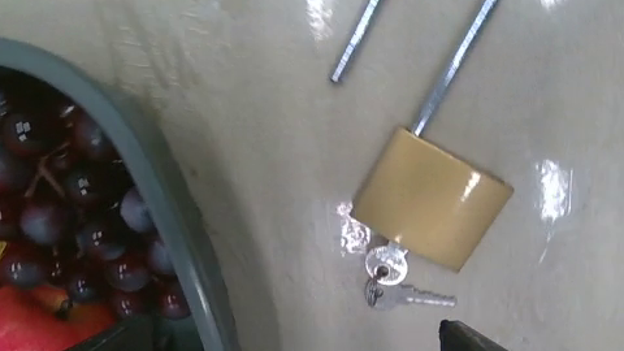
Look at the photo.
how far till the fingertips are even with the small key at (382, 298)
69 mm.
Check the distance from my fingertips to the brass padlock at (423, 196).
93 mm.
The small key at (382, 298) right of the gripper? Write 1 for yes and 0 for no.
1
